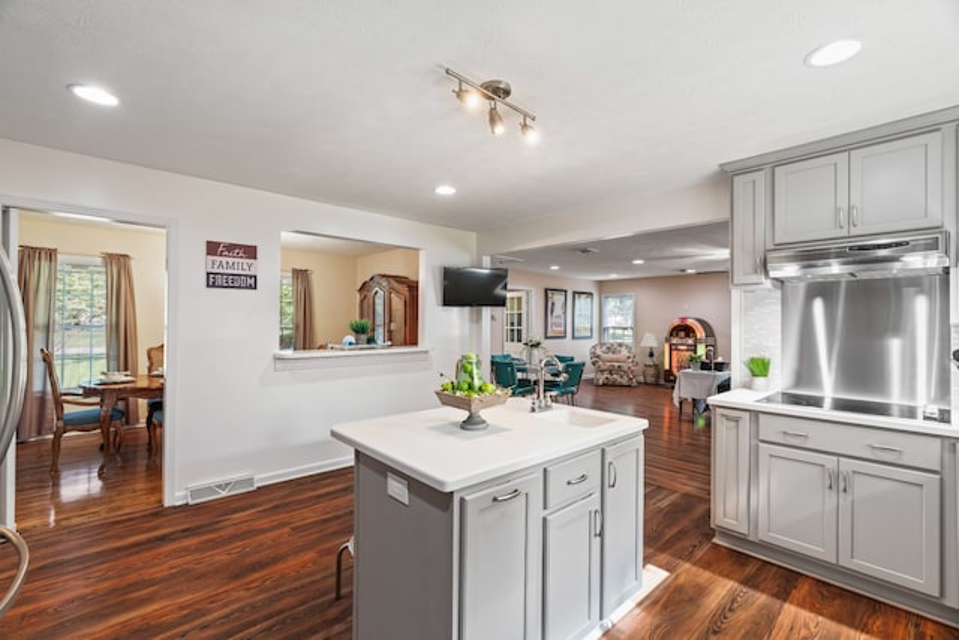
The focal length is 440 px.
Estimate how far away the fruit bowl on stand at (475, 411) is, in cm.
191.9
